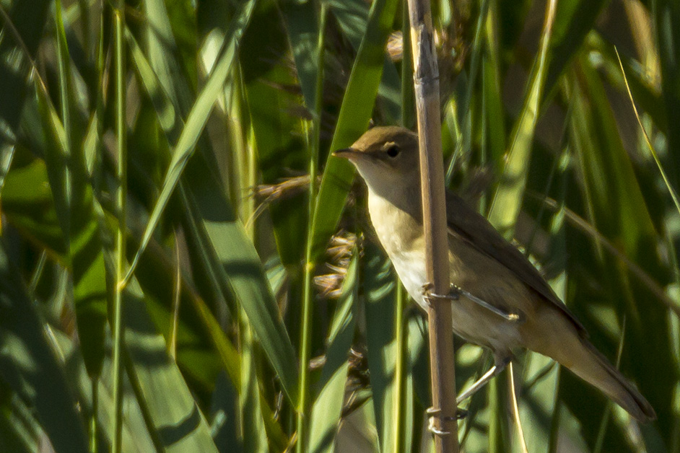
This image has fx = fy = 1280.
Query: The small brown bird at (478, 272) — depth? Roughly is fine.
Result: 393 millimeters, roughly.
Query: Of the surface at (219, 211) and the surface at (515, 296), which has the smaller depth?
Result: That would be the surface at (219, 211).
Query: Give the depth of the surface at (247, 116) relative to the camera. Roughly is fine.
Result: It's about 375 millimeters away.
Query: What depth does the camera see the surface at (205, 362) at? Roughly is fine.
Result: Maybe 391 millimeters.
